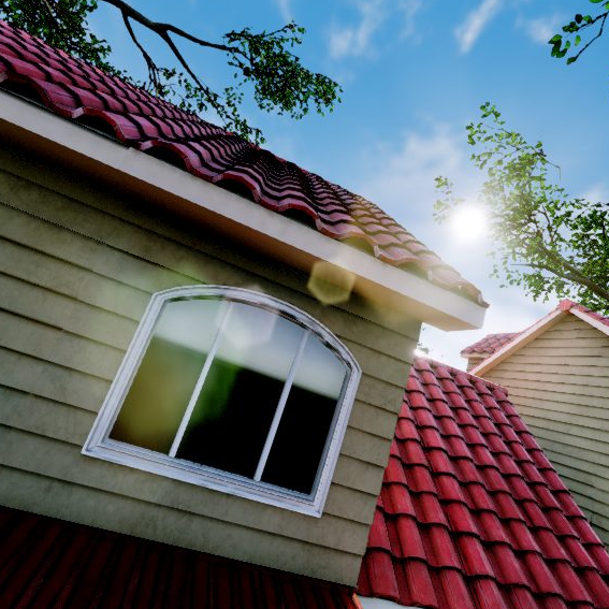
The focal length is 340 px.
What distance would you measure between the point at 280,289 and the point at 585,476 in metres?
9.19

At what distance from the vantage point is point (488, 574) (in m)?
4.37

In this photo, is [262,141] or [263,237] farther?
[262,141]

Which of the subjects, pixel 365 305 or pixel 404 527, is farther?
pixel 404 527

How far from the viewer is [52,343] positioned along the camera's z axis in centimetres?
259

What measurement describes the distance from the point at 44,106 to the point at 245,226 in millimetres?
1623

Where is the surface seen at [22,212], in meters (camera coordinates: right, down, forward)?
(-2.24, -0.73, 2.64)

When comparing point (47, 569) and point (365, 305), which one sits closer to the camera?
point (47, 569)

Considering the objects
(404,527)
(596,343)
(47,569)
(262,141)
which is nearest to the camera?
(47,569)

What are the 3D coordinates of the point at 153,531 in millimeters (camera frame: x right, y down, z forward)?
(-1160, 1728, 2637)

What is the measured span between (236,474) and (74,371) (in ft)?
5.06

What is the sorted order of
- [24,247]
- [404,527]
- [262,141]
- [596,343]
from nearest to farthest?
[24,247]
[404,527]
[596,343]
[262,141]

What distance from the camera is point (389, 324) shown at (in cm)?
346

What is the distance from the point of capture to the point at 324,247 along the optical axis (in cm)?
284

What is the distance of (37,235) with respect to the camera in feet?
8.68

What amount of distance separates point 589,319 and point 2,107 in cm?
1165

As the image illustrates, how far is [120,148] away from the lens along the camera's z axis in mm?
2456

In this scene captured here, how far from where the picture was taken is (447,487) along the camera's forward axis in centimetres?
525

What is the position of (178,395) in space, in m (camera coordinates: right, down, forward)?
(-1.05, 0.76, 2.86)

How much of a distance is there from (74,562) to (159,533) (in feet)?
1.89

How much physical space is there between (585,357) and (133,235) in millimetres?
10791

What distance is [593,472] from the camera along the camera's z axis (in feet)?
26.2

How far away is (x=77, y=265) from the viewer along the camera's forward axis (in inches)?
107
